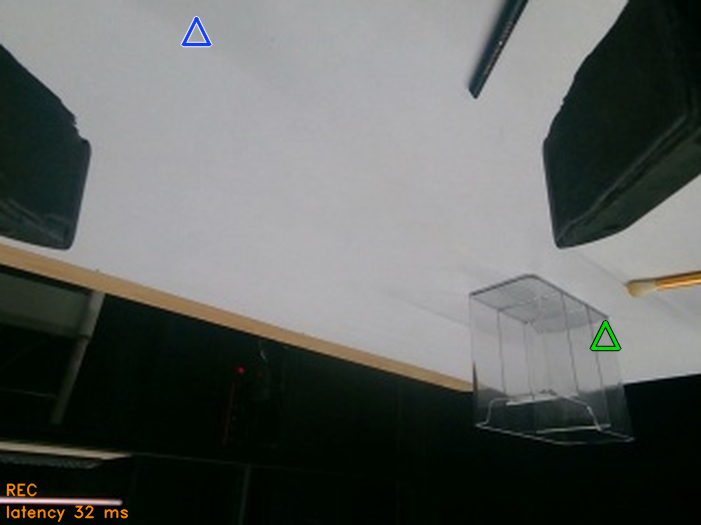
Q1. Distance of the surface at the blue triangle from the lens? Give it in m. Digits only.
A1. 0.179

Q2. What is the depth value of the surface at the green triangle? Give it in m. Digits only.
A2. 0.387

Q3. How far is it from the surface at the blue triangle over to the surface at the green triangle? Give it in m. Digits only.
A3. 0.371

